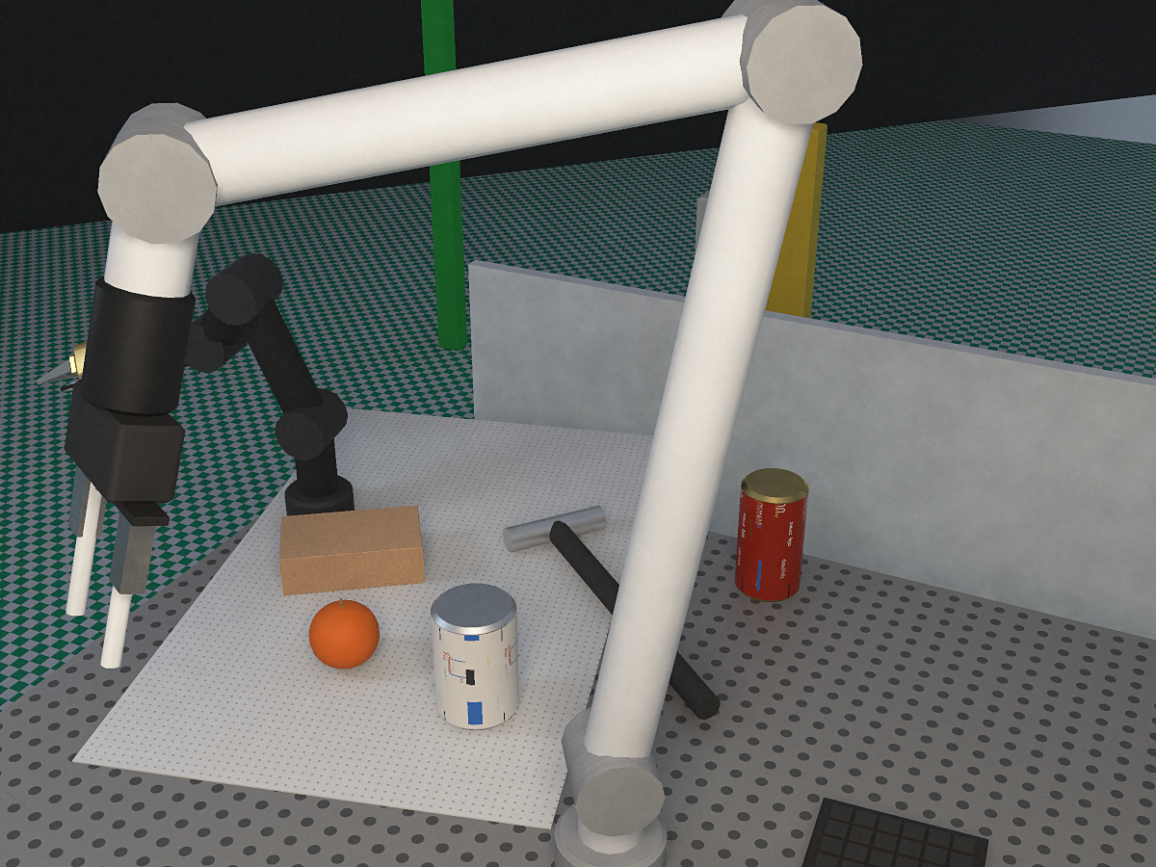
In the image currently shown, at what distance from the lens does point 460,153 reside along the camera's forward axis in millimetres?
780

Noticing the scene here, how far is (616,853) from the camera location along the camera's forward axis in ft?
3.306

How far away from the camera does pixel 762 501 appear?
1301mm

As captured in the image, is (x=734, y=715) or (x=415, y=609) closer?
(x=734, y=715)

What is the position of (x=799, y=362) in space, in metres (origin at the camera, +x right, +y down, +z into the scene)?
(0.277, -0.089, 1.693)

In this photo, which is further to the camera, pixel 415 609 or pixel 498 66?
pixel 415 609

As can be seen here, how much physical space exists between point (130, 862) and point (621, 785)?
1.298 feet

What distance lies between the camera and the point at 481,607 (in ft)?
3.792

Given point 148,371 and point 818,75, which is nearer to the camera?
point 818,75

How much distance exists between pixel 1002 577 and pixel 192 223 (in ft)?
4.019

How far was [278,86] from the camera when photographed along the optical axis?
4358 mm

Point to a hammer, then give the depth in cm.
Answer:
(603, 586), 133.7 cm

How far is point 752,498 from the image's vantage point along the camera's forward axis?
130.7 cm

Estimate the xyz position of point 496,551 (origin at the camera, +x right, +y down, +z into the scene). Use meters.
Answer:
(-0.087, 0.125, 1.436)

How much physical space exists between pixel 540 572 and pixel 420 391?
188.0cm

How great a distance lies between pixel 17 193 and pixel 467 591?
3546 mm

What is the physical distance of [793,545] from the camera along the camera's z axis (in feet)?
4.350

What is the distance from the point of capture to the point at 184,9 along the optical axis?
414.7 cm
